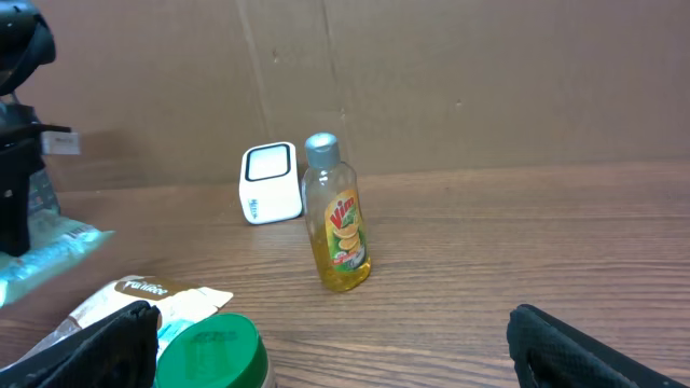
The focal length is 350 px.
Question: Is it untrue that the teal packet seen at (66, 238) is not left of the yellow bottle seen at (336, 230)?
A) no
B) yes
Answer: B

Question: If a push sent the yellow bottle seen at (336, 230) sliding toward the teal packet seen at (66, 238), which direction would it head from the camera's viewpoint, right or left?
A) right
B) left
Answer: B

